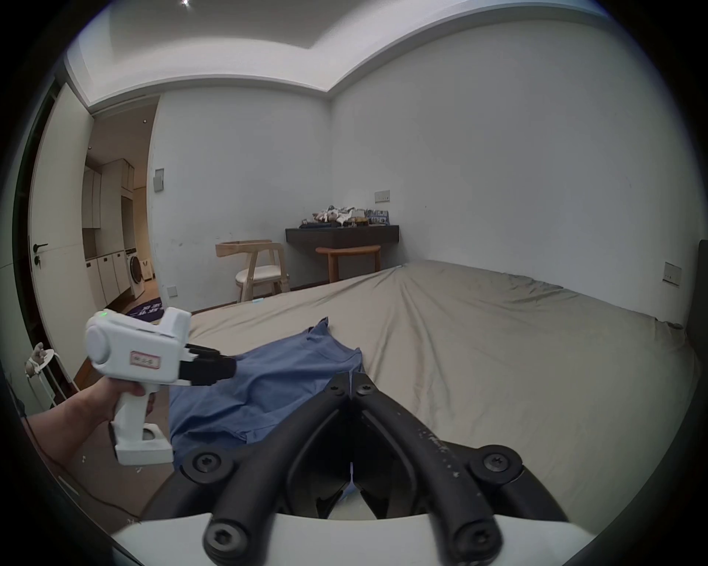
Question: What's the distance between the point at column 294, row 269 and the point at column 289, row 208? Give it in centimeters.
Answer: Measured in 3D, the distance from the point at column 294, row 269 to the point at column 289, row 208 is 63.5 centimeters.

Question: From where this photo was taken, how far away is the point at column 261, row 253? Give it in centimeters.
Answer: In camera coordinates, the point at column 261, row 253 has a depth of 182.9 centimeters.

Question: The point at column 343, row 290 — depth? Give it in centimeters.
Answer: Along the camera's viewing axis, the point at column 343, row 290 is 88.7 centimeters out.

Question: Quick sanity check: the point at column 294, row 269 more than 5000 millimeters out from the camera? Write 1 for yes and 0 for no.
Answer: 0

